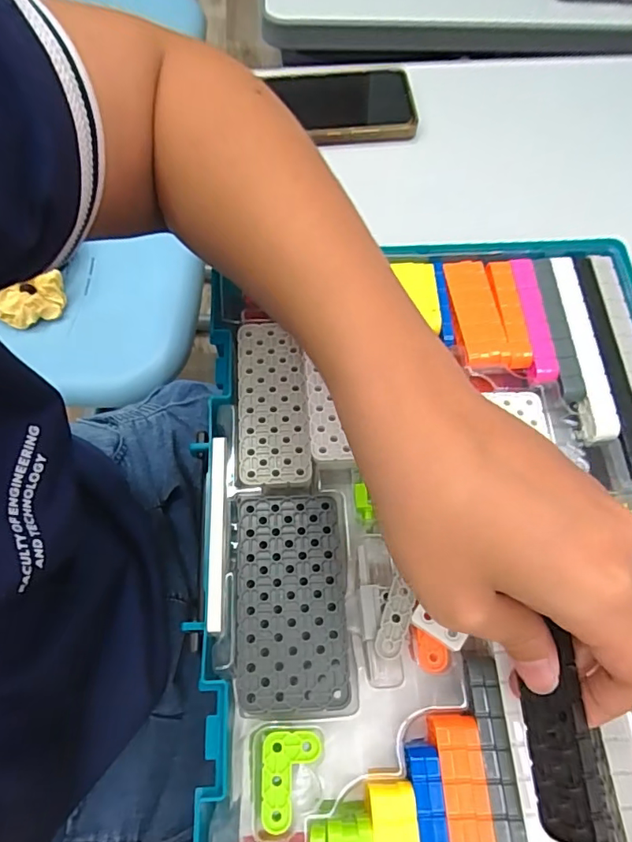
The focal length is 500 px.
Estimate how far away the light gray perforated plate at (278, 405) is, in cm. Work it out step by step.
Endpoints: (268, 322), (274, 488)
Physical span ~ 9.2 cm
Span in pixels = sqrt((274 - 268)**2 + (488 - 322)**2) = 166 px
Distance from the camera = focal length * physical span / span in pixels = 500 * 9.2 / 166 = 27.7 cm
